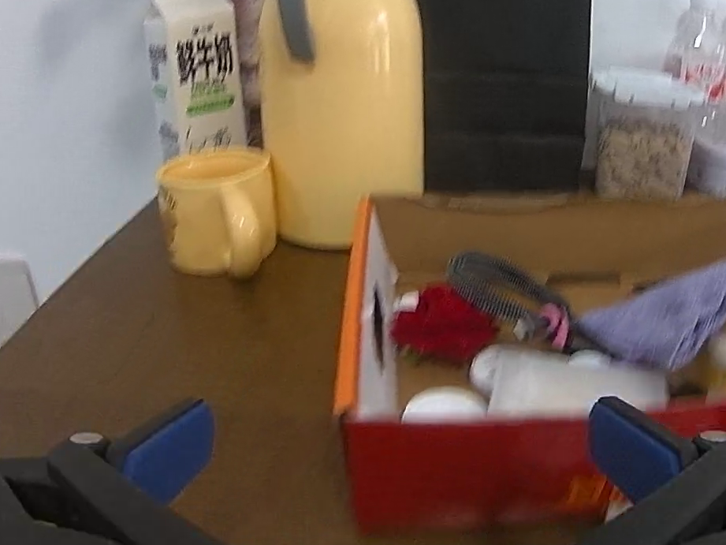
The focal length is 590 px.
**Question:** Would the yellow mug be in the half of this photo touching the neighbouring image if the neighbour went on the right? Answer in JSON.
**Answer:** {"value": "no"}

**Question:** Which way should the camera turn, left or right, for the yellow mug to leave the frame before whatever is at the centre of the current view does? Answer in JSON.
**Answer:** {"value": "right"}

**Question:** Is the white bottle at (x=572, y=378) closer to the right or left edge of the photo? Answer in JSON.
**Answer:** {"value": "right"}

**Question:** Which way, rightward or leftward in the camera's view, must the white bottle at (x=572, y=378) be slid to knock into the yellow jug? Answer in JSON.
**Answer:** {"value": "leftward"}

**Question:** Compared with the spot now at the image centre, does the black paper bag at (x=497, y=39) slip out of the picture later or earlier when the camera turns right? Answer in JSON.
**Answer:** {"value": "later"}

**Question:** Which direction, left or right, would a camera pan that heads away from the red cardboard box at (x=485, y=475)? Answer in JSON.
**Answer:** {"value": "left"}

